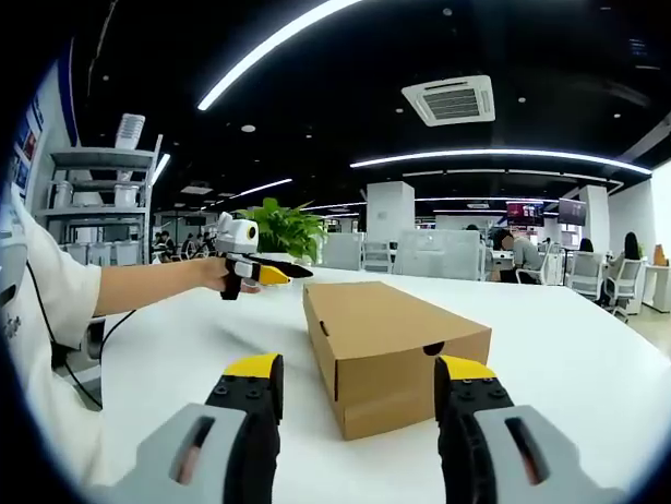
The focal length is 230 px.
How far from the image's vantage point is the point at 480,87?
1.475 meters

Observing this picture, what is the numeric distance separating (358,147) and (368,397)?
13.550 ft

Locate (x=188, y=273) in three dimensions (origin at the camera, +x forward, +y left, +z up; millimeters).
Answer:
(385, 292, -41)

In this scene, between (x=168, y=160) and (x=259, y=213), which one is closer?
(x=259, y=213)

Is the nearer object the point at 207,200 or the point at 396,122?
the point at 396,122

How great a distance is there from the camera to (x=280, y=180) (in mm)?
5150

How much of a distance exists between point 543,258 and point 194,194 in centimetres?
716.5

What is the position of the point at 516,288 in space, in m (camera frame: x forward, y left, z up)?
(0.706, -0.725, -0.147)

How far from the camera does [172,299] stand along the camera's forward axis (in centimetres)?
57.9

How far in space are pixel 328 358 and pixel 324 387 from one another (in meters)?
0.099

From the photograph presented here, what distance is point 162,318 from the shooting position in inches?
16.42

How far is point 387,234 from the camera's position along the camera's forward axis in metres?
5.159

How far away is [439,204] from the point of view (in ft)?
17.553

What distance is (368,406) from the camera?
15.7 cm

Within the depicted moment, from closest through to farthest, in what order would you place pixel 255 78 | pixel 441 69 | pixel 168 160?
pixel 441 69 → pixel 255 78 → pixel 168 160

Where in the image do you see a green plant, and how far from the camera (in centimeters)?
(284, 229), 81.8 centimeters

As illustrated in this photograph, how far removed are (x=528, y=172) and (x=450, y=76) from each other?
366.7 cm

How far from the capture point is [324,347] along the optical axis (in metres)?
0.203
